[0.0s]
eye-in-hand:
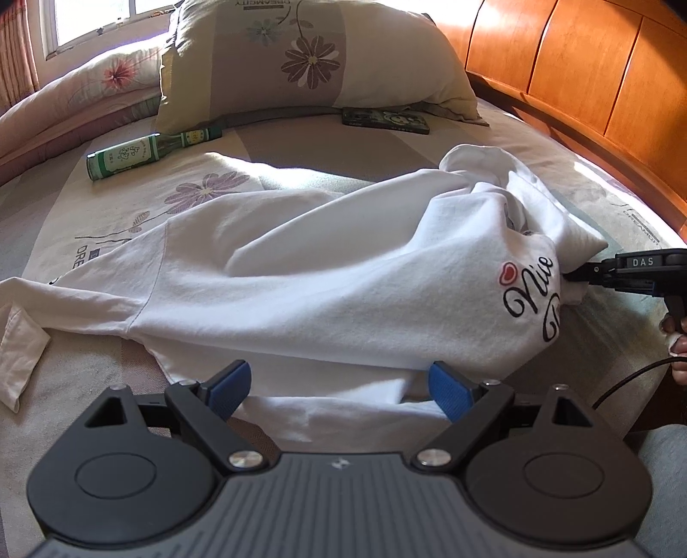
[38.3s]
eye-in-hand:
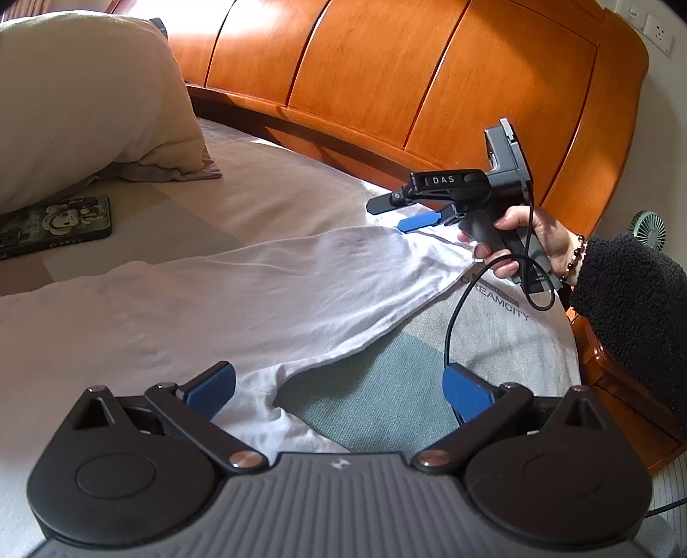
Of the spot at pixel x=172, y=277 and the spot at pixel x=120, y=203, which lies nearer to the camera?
spot at pixel x=172, y=277

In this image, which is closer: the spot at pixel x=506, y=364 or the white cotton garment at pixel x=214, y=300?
white cotton garment at pixel x=214, y=300

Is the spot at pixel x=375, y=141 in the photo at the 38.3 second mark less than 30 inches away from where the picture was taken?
yes

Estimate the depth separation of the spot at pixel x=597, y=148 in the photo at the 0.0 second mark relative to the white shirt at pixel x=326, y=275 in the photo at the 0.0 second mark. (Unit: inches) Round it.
11

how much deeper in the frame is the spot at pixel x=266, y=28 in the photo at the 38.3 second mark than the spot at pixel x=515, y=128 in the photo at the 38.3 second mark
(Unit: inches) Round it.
3

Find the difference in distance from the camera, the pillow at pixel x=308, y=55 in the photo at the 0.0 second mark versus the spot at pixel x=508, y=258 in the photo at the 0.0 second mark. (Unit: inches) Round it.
12

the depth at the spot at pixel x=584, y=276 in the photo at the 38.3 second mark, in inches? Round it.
11

